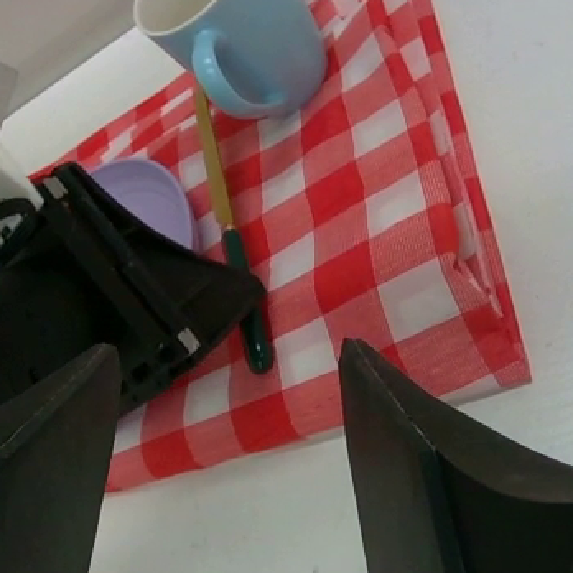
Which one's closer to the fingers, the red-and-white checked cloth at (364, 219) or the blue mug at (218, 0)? The red-and-white checked cloth
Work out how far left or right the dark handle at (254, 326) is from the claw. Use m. 0.007 m right
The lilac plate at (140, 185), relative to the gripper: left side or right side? Left
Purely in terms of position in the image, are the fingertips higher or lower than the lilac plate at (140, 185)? Lower
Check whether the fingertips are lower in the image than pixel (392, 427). No
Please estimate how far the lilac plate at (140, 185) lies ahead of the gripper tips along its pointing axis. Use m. 0.259 m
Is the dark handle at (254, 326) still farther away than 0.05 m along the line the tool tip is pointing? Yes
